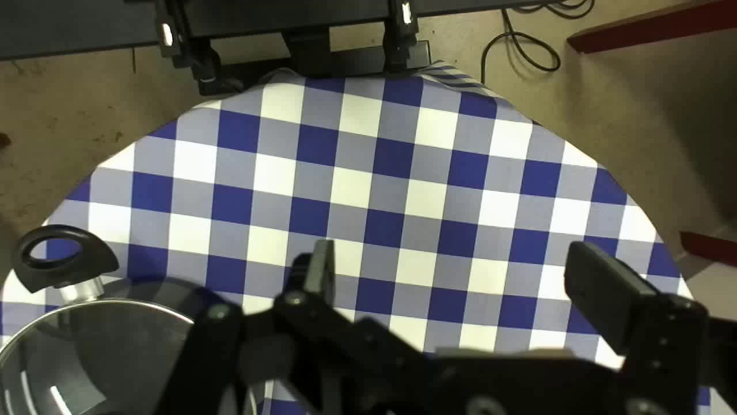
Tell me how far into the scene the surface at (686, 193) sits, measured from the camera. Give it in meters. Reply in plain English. 1.285 metres or so.
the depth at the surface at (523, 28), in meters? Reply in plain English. Around 1.179 metres.
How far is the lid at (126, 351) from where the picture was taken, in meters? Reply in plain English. Roughly 0.480 metres from the viewpoint.
